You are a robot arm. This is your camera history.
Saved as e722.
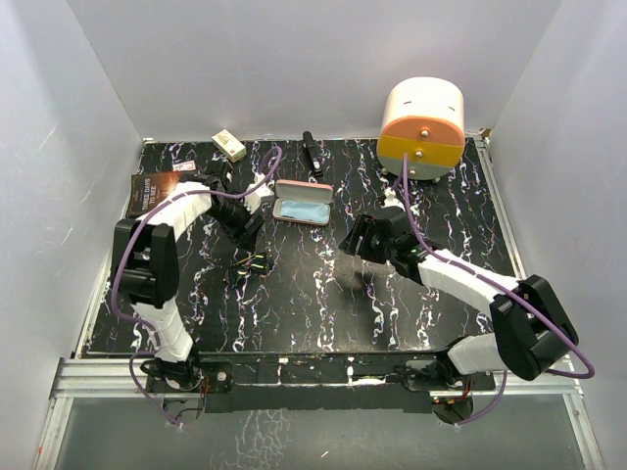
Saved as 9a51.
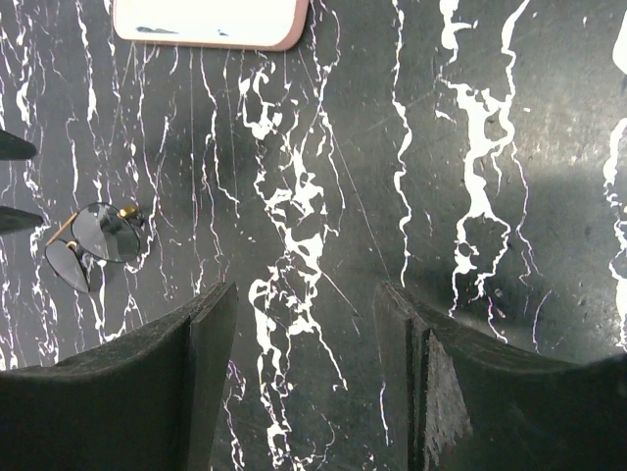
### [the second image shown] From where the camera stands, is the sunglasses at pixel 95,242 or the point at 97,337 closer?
the sunglasses at pixel 95,242

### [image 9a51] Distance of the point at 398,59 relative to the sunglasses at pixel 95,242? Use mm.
274 millimetres

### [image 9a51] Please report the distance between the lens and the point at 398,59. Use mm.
194 millimetres

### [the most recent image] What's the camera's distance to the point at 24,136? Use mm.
405 millimetres

